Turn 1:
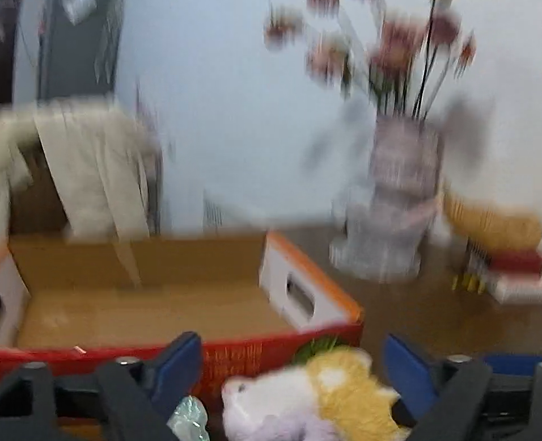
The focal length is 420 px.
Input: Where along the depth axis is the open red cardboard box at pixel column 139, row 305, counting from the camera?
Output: 18.0 in
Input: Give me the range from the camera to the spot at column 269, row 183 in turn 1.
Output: 51.8 in
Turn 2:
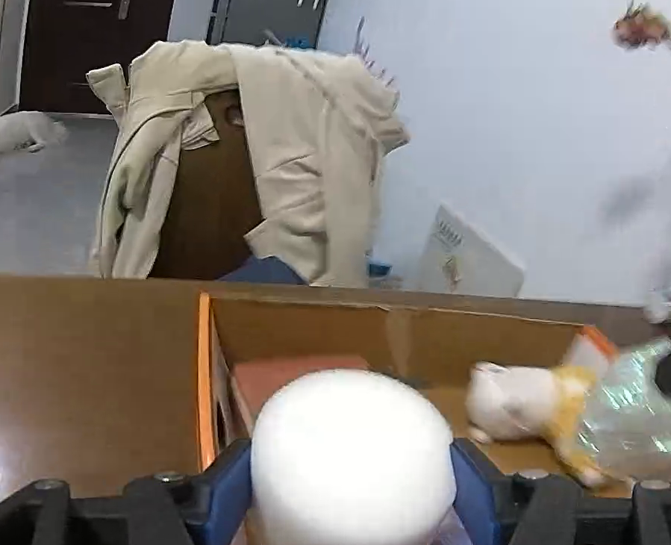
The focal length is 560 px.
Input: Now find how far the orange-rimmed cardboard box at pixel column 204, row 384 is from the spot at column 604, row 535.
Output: 9.3 in
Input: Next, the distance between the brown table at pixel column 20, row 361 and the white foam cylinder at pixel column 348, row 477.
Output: 13.5 in
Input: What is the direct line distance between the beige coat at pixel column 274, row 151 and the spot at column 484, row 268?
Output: 24.8 in
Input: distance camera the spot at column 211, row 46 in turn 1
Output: 61.9 in
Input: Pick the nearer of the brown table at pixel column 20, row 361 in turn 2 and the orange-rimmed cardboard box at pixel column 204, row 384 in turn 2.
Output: the orange-rimmed cardboard box
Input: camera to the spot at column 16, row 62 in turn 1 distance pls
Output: 145.6 in
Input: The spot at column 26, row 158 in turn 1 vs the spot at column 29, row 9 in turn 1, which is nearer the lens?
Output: the spot at column 26, row 158 in turn 1
